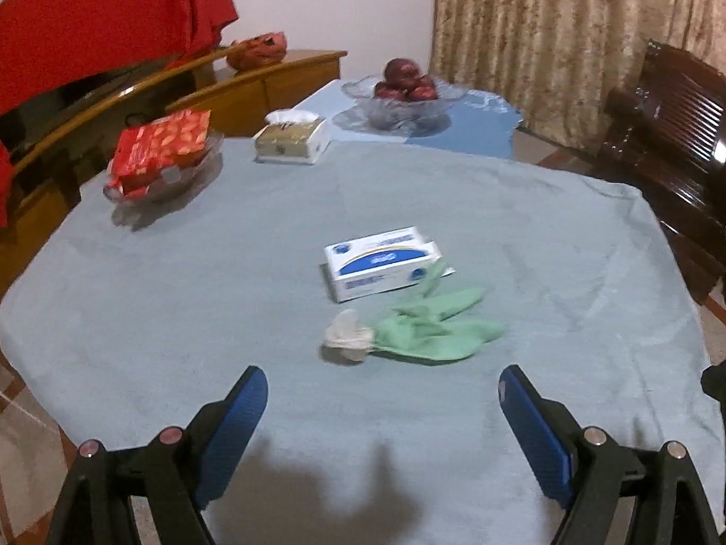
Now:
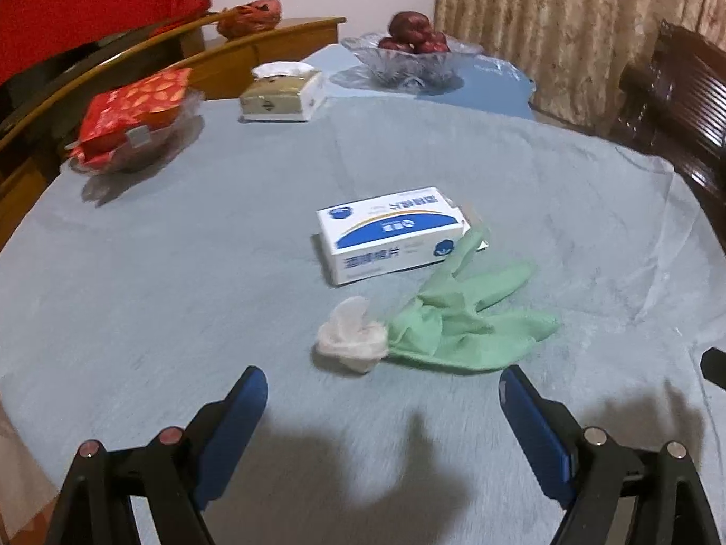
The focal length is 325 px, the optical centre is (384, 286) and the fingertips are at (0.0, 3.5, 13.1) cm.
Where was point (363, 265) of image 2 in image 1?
[358, 287]
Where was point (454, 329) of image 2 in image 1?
[422, 332]
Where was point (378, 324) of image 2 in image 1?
[367, 328]
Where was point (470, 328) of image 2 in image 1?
[434, 331]
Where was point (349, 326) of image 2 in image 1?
[346, 328]
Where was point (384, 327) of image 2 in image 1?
[372, 330]
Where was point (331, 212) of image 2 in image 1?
[334, 247]
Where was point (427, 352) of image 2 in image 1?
[401, 348]
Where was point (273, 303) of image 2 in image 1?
[290, 315]
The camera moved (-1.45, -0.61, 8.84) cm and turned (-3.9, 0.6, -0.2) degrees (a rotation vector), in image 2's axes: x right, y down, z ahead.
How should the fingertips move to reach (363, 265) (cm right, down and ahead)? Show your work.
Match in image 1: (358, 287)
Lens distortion: small
Corrected for the turn = (358, 287) rotated by (3.9, -0.6, 0.2) degrees = (355, 265)
Disparity in x = 355 − 363 = -8 px, too small to triangulate
Depth by eye ≈ 23.4 cm
Right of the camera = (x − centre x) × depth ÷ focal length = (363 − 384) × 23.4 ÷ 325 = -1.5 cm
Down from the camera = (y − centre y) × depth ÷ focal length = (265 − 286) × 23.4 ÷ 325 = -1.5 cm
From the fingertips = (right, down, depth) − fingertips = (-1.5, -1.5, 23.4) − (0.0, 3.5, 13.1) = (-1.5, -5.0, 10.3) cm
Is that point where the fingertips would close? no
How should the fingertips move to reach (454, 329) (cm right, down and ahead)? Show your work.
Match in image 1: (422, 332)
Lens distortion: small
Corrected for the turn = (422, 332) rotated by (3.9, -0.6, 0.2) degrees = (418, 310)
Disparity in x = 418 − 454 = -36 px
Pixels from centre = 418 − 384 = 34 px
Depth = (focal length × move right − pixels from centre × move ahead) ÷ disparity = (325 × (-1.45) − 34 × 8.84) ÷ (-36) = (-471.25 − 300.56) ÷ (-36) = -771.81 ÷ (-36) = 21.4 cm
Right of the camera = (x − centre x) × depth ÷ focal length = (454 − 384) × 21.4 ÷ 325 = 4.6 cm
Down from the camera = (y − centre y) × depth ÷ focal length = (329 − 286) × 21.4 ÷ 325 = 2.8 cm
From the fingertips = (right, down, depth) − fingertips = (4.6, 2.8, 21.4) − (0.0, 3.5, 13.1) = (4.6, -0.7, 8.3) cm
Is that point where the fingertips would close? no
